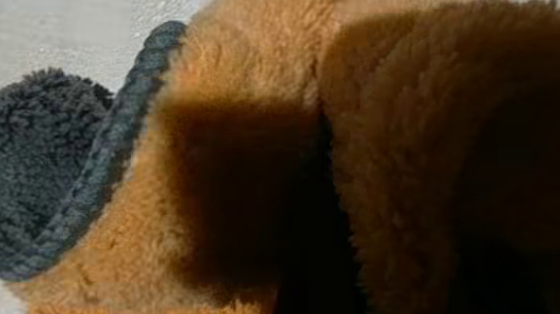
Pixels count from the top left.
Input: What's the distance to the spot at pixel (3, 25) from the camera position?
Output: The distance from the camera to the spot at pixel (3, 25) is 14.6 centimetres.
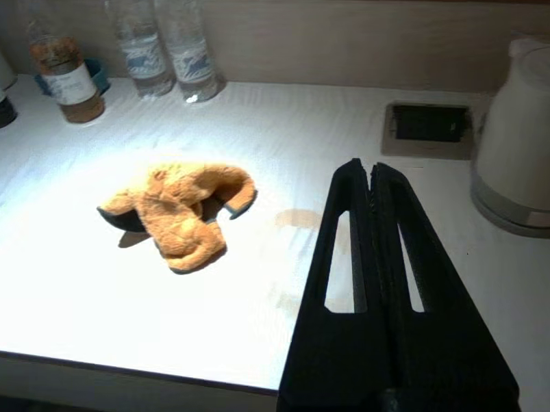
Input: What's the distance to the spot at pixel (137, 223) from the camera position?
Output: The distance from the camera to the spot at pixel (137, 223) is 57.4 centimetres.
